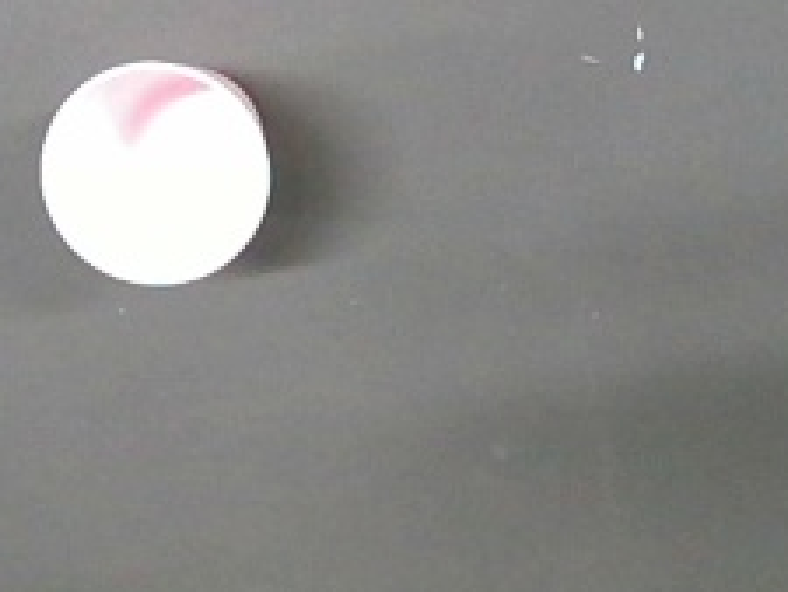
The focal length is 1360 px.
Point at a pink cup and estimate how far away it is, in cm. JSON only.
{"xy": [159, 173], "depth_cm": 49.5}
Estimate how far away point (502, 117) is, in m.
0.520
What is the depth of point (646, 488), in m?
0.551
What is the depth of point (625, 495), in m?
0.551
